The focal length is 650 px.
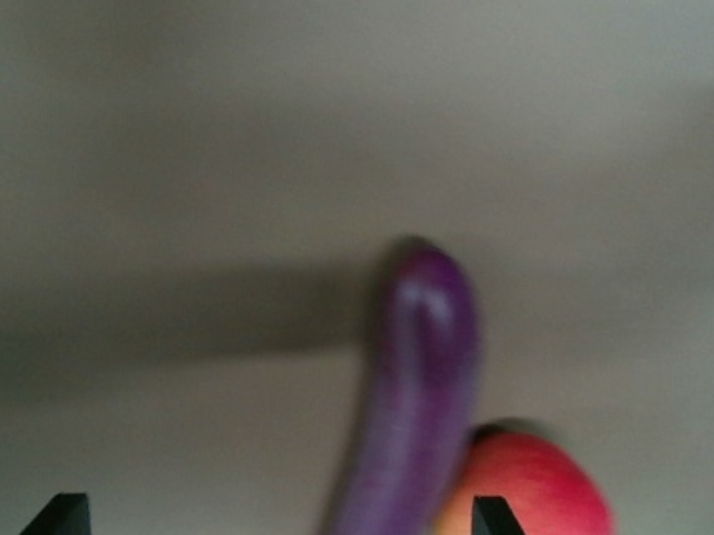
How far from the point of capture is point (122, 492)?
0.251 m

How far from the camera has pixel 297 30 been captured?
0.193 meters

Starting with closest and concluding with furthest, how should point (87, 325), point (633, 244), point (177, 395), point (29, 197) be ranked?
1. point (29, 197)
2. point (87, 325)
3. point (177, 395)
4. point (633, 244)

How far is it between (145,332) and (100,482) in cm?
7.0

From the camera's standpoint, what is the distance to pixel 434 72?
0.706 feet

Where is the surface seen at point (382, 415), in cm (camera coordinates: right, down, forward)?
(0.9, 5.5, 23.9)

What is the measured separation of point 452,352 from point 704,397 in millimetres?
199

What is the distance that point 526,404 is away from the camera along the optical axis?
0.308 meters

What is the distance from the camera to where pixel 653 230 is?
11.11 inches

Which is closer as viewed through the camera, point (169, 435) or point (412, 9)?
point (412, 9)

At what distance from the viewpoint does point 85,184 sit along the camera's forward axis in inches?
7.56

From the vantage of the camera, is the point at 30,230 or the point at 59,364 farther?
the point at 59,364

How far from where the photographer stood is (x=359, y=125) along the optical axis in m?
0.214

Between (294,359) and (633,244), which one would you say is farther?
(633,244)

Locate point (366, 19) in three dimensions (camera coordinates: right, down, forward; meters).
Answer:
(0.003, -0.077, 0.199)

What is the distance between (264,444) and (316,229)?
0.319 feet

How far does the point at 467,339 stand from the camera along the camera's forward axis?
0.237 meters

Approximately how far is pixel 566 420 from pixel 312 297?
0.522 feet

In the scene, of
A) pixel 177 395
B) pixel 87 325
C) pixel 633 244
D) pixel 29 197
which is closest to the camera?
pixel 29 197

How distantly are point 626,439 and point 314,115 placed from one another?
0.252 meters

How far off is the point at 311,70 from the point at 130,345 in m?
0.112

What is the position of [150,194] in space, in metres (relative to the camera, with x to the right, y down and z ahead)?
(-0.065, -0.023, 0.201)

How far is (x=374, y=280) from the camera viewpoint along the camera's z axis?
0.246 meters
